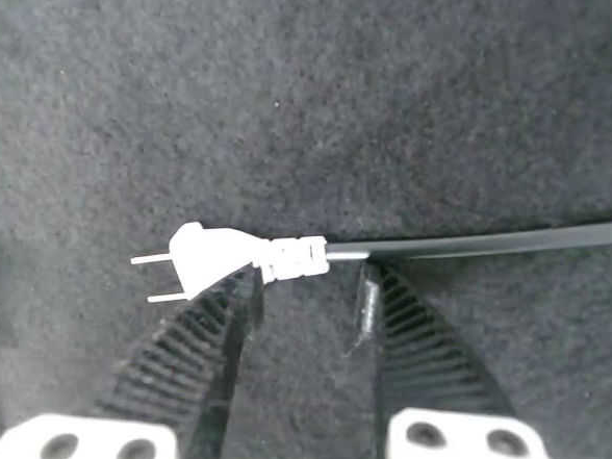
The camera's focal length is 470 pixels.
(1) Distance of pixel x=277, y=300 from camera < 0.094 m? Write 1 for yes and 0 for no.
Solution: 0
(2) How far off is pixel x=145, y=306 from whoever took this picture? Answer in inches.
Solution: approximately 7 in
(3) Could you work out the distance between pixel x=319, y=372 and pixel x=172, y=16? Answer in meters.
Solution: approximately 0.12 m
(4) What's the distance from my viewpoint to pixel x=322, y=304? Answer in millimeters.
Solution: approximately 154 mm
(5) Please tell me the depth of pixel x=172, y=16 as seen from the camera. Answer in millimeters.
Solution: approximately 133 mm
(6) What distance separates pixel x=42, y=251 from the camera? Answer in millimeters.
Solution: approximately 178 mm
